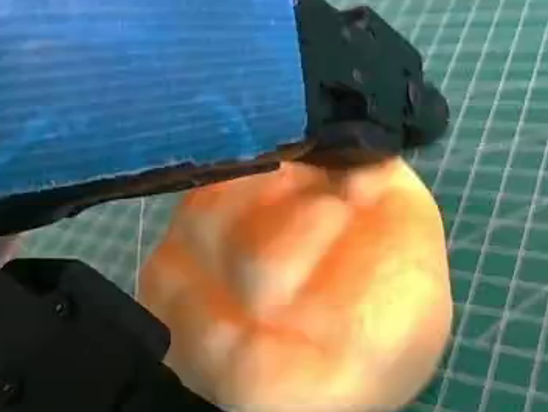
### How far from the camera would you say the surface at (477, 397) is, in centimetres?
Close to 13.5 centimetres.

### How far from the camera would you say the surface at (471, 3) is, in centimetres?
Close to 24.1 centimetres.

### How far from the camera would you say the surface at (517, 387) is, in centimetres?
Close to 13.3 centimetres.

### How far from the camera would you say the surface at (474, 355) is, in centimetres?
Close to 14.2 centimetres.

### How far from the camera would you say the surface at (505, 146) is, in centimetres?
Close to 18.5 centimetres.

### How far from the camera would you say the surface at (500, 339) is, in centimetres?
Close to 14.2 centimetres.

